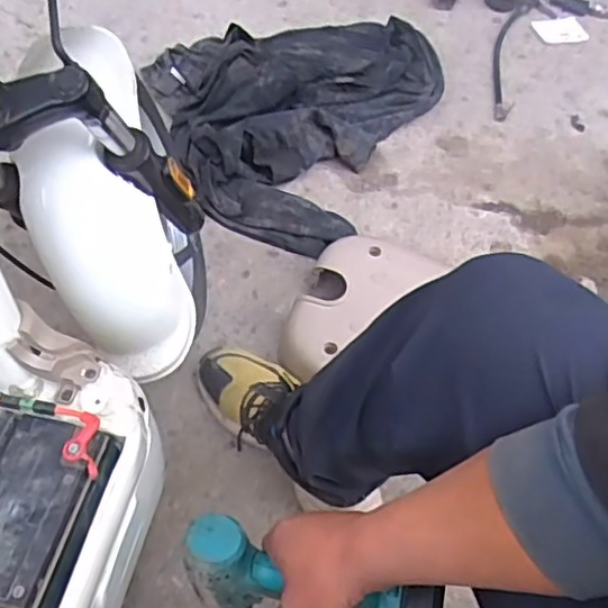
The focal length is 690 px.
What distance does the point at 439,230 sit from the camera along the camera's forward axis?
3.563 feet

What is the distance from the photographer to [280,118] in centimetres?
109.6

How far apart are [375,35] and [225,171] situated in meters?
0.475

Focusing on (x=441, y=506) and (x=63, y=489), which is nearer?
(x=441, y=506)

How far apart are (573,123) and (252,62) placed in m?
0.567

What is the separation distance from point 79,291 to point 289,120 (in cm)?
52.2

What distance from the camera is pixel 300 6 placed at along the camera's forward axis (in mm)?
1442

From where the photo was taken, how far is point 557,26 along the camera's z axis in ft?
4.550

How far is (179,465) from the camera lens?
84.7 centimetres

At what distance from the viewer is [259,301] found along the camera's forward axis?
981 mm

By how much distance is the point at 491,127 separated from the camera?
47.56 inches

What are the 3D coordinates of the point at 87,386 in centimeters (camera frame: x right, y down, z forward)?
(-18.5, 7.0, 58.2)

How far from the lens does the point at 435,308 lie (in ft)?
1.562

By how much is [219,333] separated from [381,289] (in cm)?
22.7

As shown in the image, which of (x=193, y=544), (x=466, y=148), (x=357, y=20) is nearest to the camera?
(x=193, y=544)

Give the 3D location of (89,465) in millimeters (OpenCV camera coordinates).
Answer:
(-165, 124, 525)

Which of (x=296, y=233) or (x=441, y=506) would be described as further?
(x=296, y=233)

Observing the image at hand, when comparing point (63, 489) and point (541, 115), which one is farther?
point (541, 115)

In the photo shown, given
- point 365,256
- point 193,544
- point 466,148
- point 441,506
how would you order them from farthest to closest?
point 466,148 → point 365,256 → point 193,544 → point 441,506

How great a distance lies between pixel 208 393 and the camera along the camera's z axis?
86.7 centimetres

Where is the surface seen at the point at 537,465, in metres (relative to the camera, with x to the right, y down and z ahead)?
(0.120, 0.083, 0.356)

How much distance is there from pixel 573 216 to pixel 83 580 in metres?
0.921

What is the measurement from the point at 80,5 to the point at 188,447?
3.422ft
